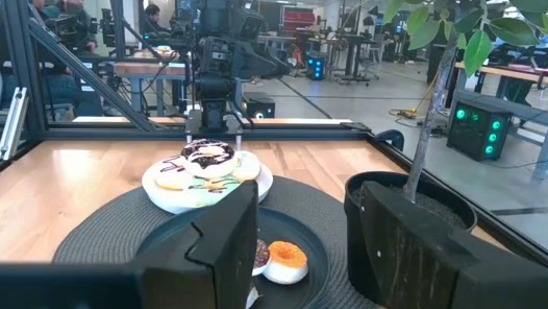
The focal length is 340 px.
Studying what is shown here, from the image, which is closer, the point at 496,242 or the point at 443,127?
the point at 496,242

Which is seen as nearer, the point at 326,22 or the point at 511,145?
the point at 511,145

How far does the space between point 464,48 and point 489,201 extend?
2832 mm

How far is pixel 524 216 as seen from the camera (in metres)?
2.44

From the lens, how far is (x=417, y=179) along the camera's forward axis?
315 mm

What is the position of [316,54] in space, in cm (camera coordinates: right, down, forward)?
(57.9, -136.9, 460.8)

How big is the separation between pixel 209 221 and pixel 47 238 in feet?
1.35

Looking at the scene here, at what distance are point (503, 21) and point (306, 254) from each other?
0.903 feet

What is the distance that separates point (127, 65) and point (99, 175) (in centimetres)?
150.9

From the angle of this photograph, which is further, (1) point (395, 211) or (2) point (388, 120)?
(2) point (388, 120)

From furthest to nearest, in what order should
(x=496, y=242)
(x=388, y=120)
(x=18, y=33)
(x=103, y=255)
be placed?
(x=388, y=120) → (x=18, y=33) → (x=496, y=242) → (x=103, y=255)

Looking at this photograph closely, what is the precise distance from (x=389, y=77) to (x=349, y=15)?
1.21 metres

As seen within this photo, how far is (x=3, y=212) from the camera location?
1.436 ft

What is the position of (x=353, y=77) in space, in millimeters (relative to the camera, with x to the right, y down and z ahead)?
(1132, -1090, 4769)

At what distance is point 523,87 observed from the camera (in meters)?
3.33

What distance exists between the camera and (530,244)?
41.4 cm

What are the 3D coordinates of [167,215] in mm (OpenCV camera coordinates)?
(-143, 81, 454)

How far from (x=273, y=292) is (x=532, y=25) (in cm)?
30.2

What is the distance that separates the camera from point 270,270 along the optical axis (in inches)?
13.13

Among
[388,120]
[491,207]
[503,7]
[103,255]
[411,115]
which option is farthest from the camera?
[411,115]

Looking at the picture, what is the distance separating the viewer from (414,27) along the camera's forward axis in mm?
335

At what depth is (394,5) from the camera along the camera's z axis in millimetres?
321

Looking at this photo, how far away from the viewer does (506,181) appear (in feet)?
9.93
